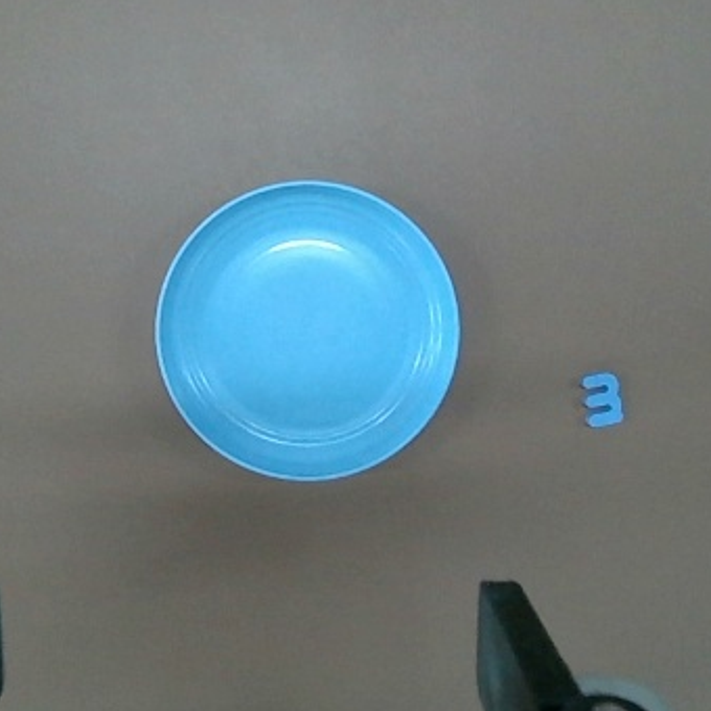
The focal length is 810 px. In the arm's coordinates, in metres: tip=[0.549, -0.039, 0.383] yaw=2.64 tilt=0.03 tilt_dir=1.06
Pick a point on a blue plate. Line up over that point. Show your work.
Blue plate: pixel (308, 310)
Where the gripper would land: (278, 318)
Offset right in the image ≈ 0.020 m
Offset up in the image ≈ 0.004 m
Image right, in the arm's axes = (cos(yaw), sin(yaw)) = (cos(2.64), sin(2.64)) = (-0.877, 0.481)
Image up, in the arm's axes = (-sin(yaw), cos(yaw)) = (-0.481, -0.877)
Move = offset right · image right + offset up · image up = 0.020 · (-0.877, 0.481) + 0.004 · (-0.481, -0.877) = (-0.019, 0.006) m
Goal = tip + move = (0.549, -0.039) + (-0.019, 0.006) = (0.530, -0.033) m
Length of the move = √((-0.019)² + 0.006²) = 0.01992 m
Lined up to begin with (within 0.02 m)? 0.01992 < 0.02, so yes
